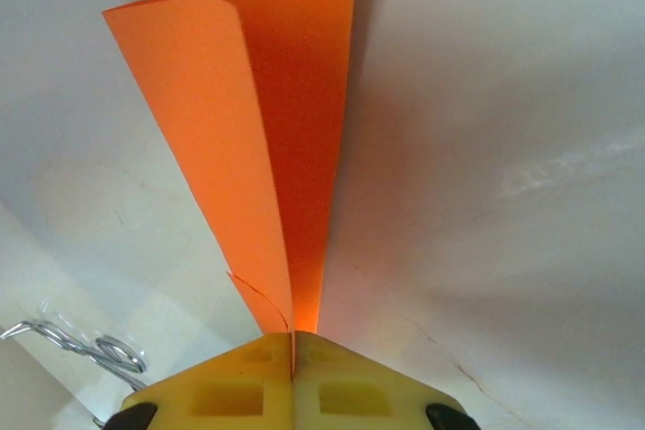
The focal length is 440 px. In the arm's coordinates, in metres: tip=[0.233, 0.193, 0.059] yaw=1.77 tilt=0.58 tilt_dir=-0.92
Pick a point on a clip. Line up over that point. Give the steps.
Clip: pixel (82, 344)
Spot straight below the gripper: (378, 220)
Offset right in the image ≈ -0.262 m
Offset up in the image ≈ -0.297 m
Image right, in the arm's axes = (cos(yaw), sin(yaw)) = (cos(1.77), sin(1.77)) = (-0.198, 0.980)
Image up, in the arm's axes = (-sin(yaw), cos(yaw)) = (-0.980, -0.198)
Move = offset right × image right + offset up × image up = -0.262 × (-0.198, 0.980) + (-0.297) × (-0.980, -0.198) = (0.343, -0.198) m
New position = tip + move = (0.233, 0.193) + (0.343, -0.198) = (0.576, -0.005) m
Distance to move = √(0.343² + (-0.198)²) = 0.396 m
Already lined up (within 0.02 m)? 0.396 ≥ 0.02, so no
